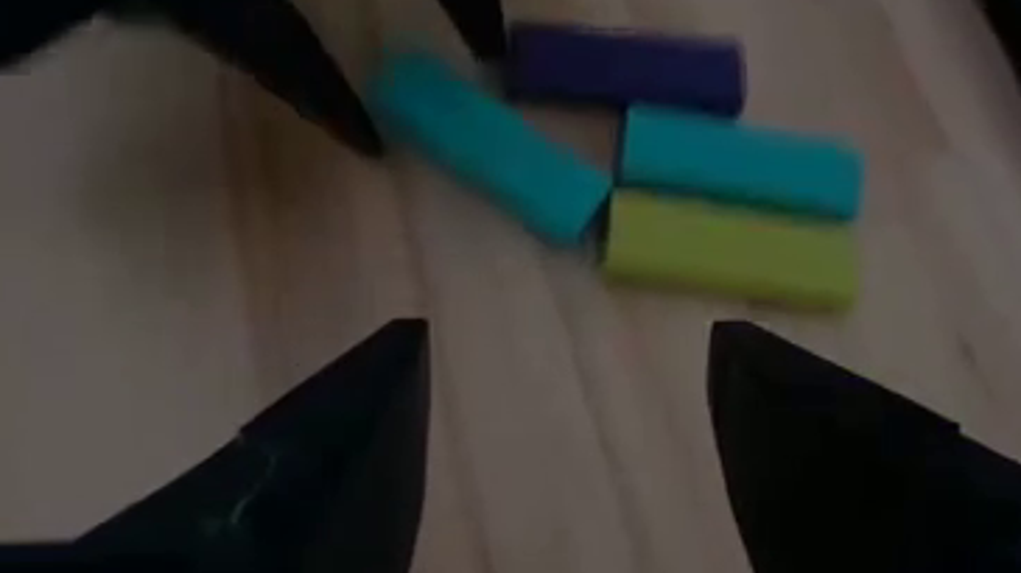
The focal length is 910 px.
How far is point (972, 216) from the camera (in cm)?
29.7
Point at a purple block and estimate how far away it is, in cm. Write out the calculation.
Position in the image: (574, 62)
Edge pixels: (509, 59), (743, 78)
Size in pixels = √((743 − 509)² + (78 − 59)²) = 235 px
Real size ≈ 7.5 cm
Distance = focal length × real size ÷ size in pixels = 910 × 7.5 ÷ 235 = 29.0 cm
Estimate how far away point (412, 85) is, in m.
0.273
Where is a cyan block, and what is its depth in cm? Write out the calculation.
Position in the image: (692, 155)
Edge pixels: (625, 144), (860, 183)
Size in pixels = √((860 − 625)² + (183 − 144)²) = 238 px
Real size ≈ 7.4 cm
Distance = focal length × real size ÷ size in pixels = 910 × 7.4 ÷ 238 = 28.3 cm
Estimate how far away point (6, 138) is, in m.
0.264
